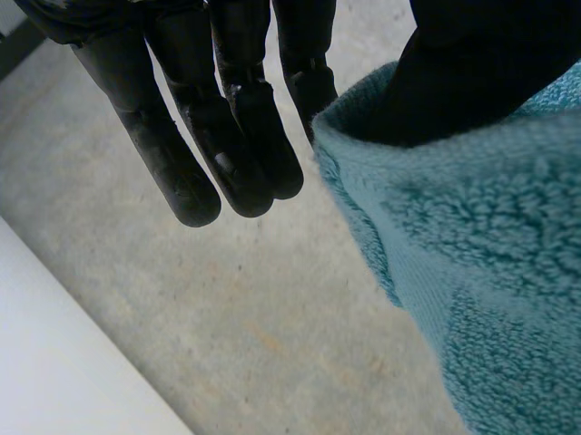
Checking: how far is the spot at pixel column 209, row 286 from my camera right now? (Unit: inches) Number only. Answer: 30.4
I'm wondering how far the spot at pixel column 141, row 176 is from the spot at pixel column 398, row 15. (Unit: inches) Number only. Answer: 30.2
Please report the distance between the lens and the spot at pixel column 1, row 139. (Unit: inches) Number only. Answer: 42.8
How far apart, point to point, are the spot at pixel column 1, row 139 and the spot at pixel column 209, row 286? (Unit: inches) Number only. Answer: 34.5
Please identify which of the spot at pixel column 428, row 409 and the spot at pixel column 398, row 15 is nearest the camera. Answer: spot at pixel column 428, row 409
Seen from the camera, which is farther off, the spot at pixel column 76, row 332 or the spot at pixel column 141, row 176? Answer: spot at pixel column 141, row 176
